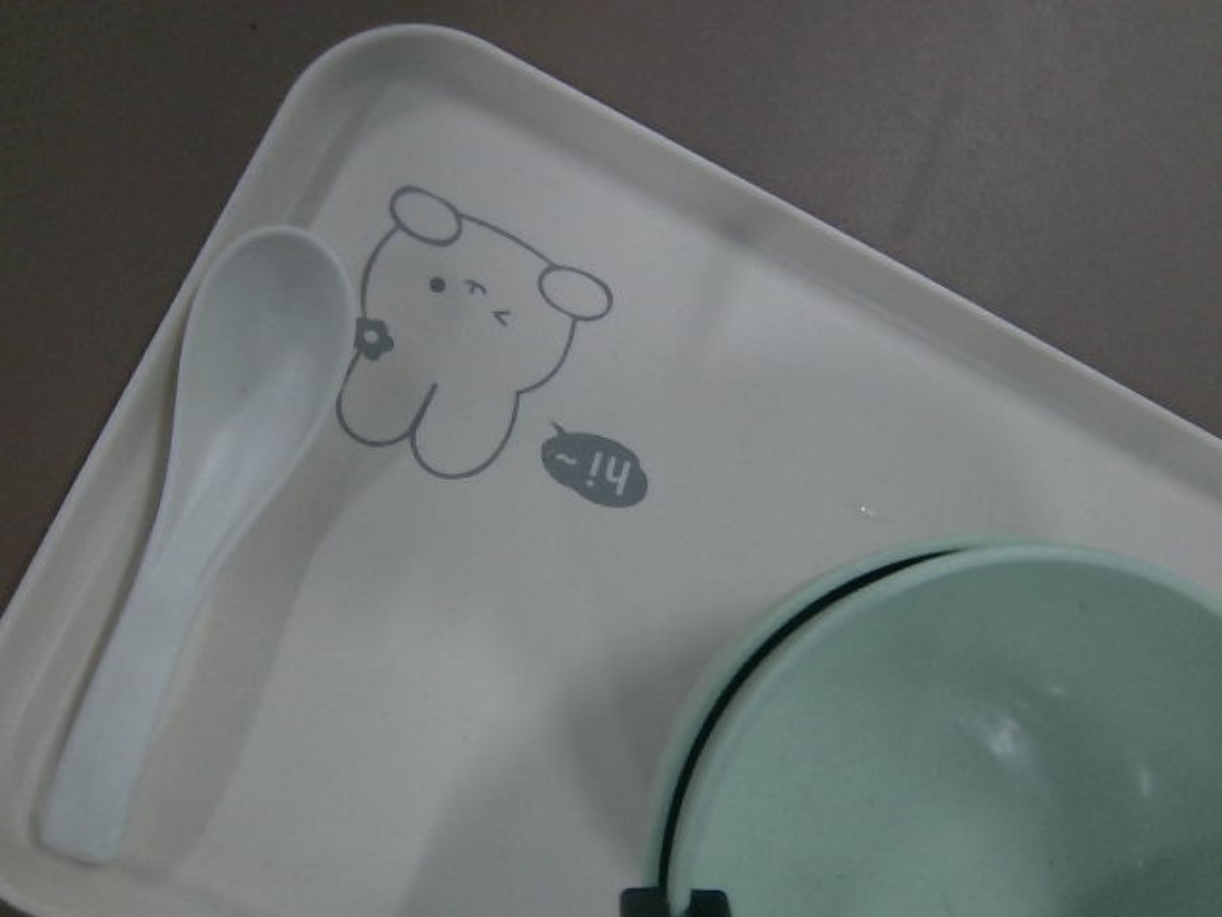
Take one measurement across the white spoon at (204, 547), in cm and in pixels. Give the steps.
Physical size: about 14.3 cm
Edges: (108, 860), (301, 232)
Size in the image = sqrt((301 - 108)^2 + (860 - 232)^2) = 657 px
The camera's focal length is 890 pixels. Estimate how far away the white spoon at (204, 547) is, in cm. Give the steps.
Distance from the camera = focal length * physical size / size in the image = 890 * 14.3 / 657 = 19.4 cm
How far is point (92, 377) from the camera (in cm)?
20.5
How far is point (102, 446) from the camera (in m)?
0.20
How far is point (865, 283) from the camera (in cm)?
22.9
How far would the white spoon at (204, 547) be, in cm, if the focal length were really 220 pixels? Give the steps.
Distance from the camera = focal length * physical size / size in the image = 220 * 14.3 / 657 = 4.8 cm
